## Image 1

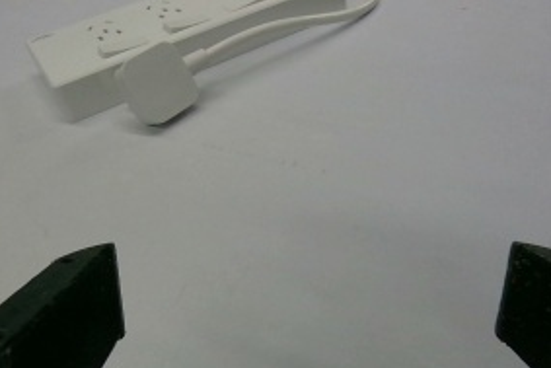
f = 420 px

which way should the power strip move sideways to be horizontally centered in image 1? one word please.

right

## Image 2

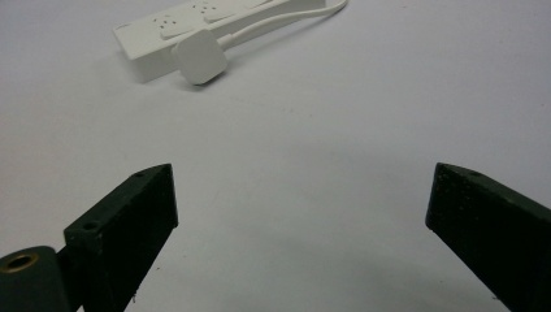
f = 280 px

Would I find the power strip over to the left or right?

left

